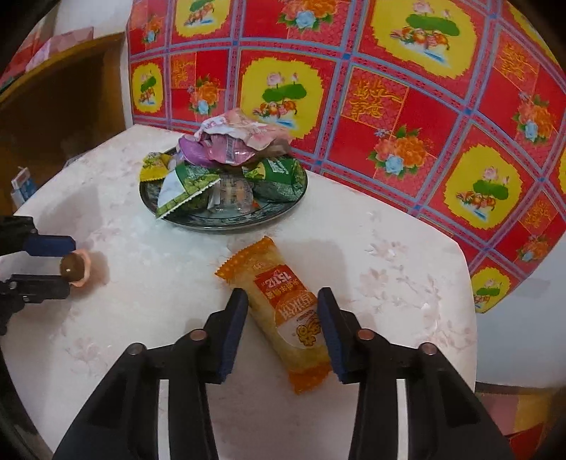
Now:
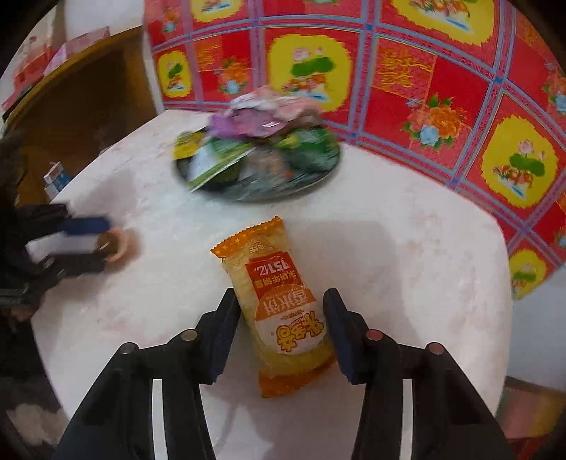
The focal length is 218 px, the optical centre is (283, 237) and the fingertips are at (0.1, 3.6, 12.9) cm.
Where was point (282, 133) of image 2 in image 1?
[252, 162]
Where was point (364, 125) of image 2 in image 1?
[330, 153]
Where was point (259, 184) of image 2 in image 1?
[226, 212]
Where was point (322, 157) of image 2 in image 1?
[290, 187]
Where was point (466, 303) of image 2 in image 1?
[432, 322]
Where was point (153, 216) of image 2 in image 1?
[119, 240]
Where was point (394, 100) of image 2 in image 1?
[363, 129]
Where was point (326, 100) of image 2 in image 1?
[294, 127]
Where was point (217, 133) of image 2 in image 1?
[187, 156]
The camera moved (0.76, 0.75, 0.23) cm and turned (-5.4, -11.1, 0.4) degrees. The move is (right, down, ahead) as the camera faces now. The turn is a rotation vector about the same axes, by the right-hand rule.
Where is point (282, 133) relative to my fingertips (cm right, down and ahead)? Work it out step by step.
Same point in image 1: (252, 162)
Lens distortion: too large to triangulate
Estimated depth ≈ 16.4 cm
Right of the camera ≈ -0.1 cm
Down from the camera ≈ -8.4 cm
From the fingertips = (right, down, depth) − fingertips = (-0.1, -8.4, 16.4) − (0.1, 3.6, 12.9) = (-0.2, -12.0, 3.5) cm
Between the fingers? no
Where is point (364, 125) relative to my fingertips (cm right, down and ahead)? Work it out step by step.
Same point in image 1: (330, 153)
Lens distortion: too large to triangulate
Estimated depth ≈ 23.3 cm
Right of the camera ≈ 10.1 cm
Down from the camera ≈ -13.9 cm
From the fingertips = (right, down, depth) − fingertips = (10.1, -13.9, 23.3) − (0.1, 3.6, 12.9) = (10.0, -17.5, 10.4) cm
Between the fingers? no
